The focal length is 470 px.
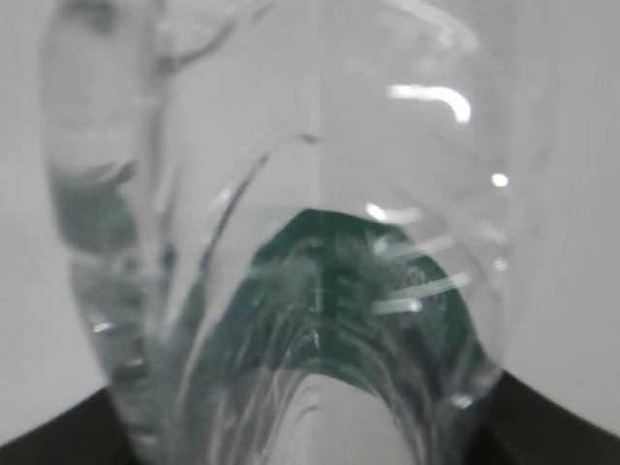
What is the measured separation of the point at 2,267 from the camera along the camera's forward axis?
22.5 centimetres

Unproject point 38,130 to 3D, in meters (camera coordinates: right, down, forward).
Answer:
(-0.135, -0.042, 0.237)

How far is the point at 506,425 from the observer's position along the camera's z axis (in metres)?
0.067

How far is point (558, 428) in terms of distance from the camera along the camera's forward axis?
0.217ft

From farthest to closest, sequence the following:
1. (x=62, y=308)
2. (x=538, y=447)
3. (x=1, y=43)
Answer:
(x=62, y=308) → (x=1, y=43) → (x=538, y=447)

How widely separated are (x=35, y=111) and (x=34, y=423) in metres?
0.164

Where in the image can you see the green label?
(358, 291)

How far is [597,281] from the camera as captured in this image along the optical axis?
294 mm

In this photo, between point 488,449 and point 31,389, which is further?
point 31,389

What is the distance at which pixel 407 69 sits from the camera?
0.666 feet

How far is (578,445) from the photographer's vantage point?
0.202 ft

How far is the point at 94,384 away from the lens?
1.011 ft

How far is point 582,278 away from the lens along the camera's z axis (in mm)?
296

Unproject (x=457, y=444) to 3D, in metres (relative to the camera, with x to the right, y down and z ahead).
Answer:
(0.023, 0.037, 0.077)

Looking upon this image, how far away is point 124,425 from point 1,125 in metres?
0.199

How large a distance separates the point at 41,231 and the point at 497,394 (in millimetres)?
240

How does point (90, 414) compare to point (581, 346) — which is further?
point (581, 346)

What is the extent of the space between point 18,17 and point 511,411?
0.816 feet
